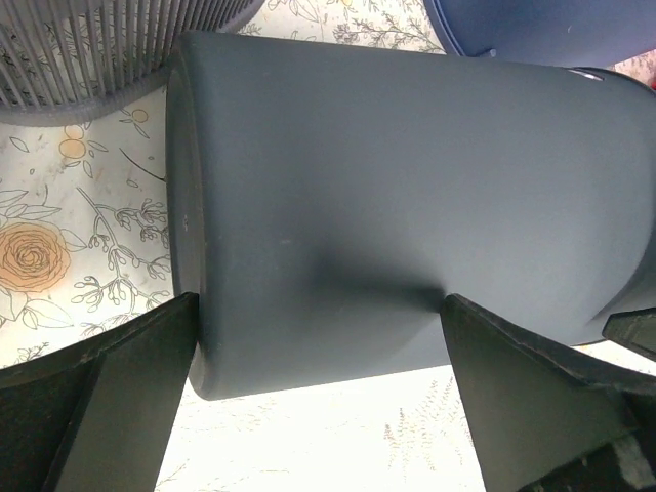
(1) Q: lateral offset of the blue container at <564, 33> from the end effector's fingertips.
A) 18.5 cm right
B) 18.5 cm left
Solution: A)
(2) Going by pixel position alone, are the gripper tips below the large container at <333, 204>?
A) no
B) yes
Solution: B)
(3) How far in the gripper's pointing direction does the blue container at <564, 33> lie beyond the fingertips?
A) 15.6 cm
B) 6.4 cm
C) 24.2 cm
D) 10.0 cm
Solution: C)
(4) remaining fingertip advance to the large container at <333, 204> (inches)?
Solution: 0.3 in
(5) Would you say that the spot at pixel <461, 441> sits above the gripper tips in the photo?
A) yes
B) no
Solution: B)
